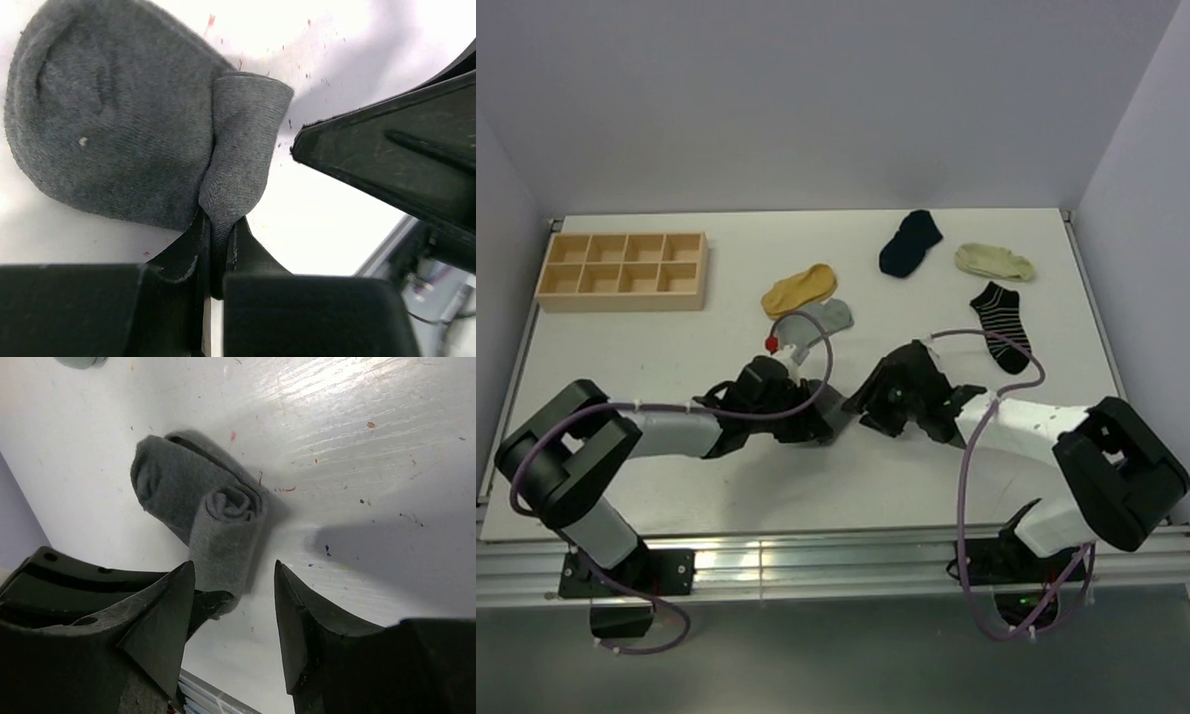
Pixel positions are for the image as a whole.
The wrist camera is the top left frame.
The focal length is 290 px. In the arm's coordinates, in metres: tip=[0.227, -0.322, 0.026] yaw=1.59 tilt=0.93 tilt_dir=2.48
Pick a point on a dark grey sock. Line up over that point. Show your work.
Dark grey sock: at (111, 119)
Spot straight below the gripper: (211, 208)
Gap right in the image ≈ -0.050 m
Gap up in the image ≈ 0.047 m
Image right, in the arm's axes = (cos(yaw), sin(yaw)) = (cos(1.59), sin(1.59)) = (-0.019, 1.000)
Image up, in the arm's axes = (-sin(yaw), cos(yaw)) = (-1.000, -0.019)
Move = gap right * image right + gap up * image up = -0.050 * (-0.019, 1.000) + 0.047 * (-1.000, -0.019) = (-0.046, -0.051) m
New position = tip + move = (0.227, -0.322) + (-0.046, -0.051) = (0.181, -0.373) m
Length of the move = sqrt((-0.046)^2 + (-0.051)^2) = 0.069 m
Lined up to begin with (within 0.02 m)? 0.069 >= 0.02, so no
